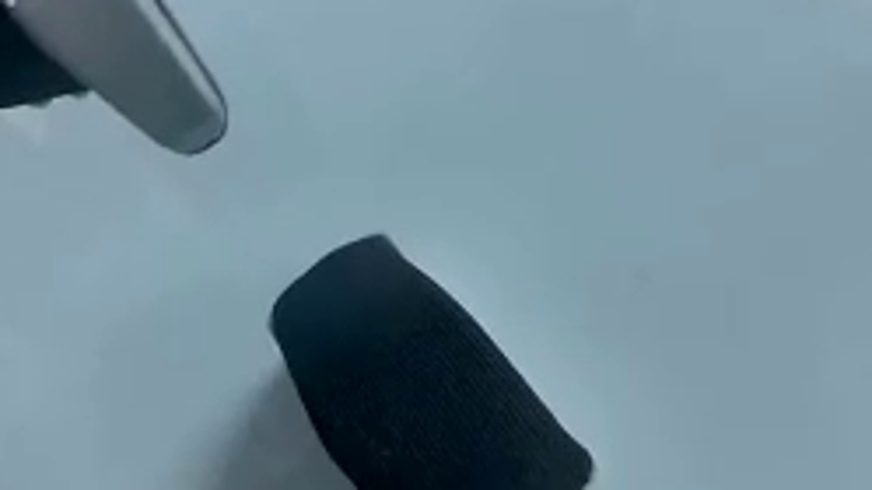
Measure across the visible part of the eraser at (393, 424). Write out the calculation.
Physical size ≈ 5.4 cm
Endpoints: (340, 471), (492, 341)
Size in the image = √((492 - 340)² + (471 - 341)²) = 200 px
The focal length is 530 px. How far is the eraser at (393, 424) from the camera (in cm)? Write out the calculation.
Distance from the camera = focal length × physical size / size in the image = 530 × 5.4 / 200 = 14.3 cm
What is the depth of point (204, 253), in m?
0.242
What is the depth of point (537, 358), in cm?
16.7
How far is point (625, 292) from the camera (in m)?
0.167
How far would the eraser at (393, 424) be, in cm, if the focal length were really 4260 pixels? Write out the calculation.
Distance from the camera = focal length × physical size / size in the image = 4260 × 5.4 / 200 = 115.0 cm
